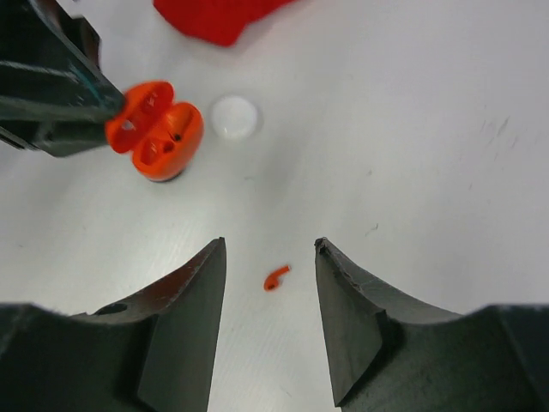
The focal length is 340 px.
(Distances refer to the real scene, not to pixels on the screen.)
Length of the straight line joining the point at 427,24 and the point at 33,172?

18.0 inches

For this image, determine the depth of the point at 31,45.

7.1 inches

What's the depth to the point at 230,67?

14.4 inches

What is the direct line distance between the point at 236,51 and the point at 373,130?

6.8 inches

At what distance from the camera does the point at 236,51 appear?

14.5 inches

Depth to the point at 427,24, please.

14.6 inches

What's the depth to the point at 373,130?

13.9 inches

